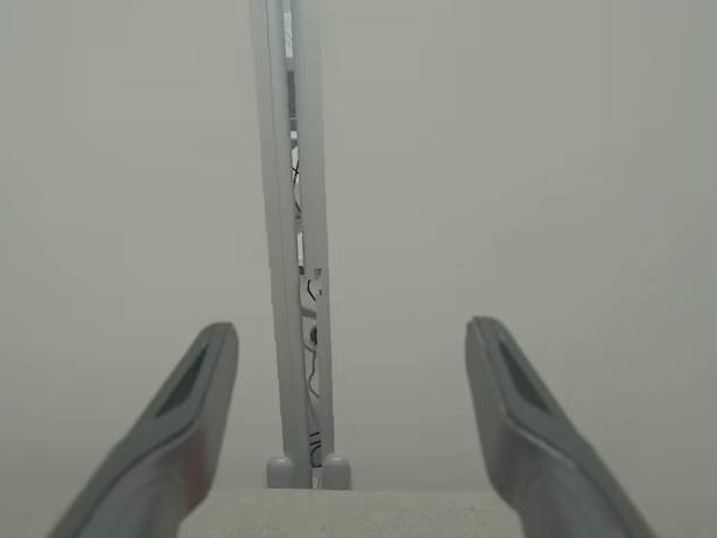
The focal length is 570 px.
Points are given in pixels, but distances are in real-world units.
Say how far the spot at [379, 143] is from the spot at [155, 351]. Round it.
16 inches
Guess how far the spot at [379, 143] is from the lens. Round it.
27 inches
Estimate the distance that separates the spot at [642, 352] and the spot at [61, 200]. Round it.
30 inches
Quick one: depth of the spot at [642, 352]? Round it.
28 inches
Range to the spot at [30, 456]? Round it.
31 inches
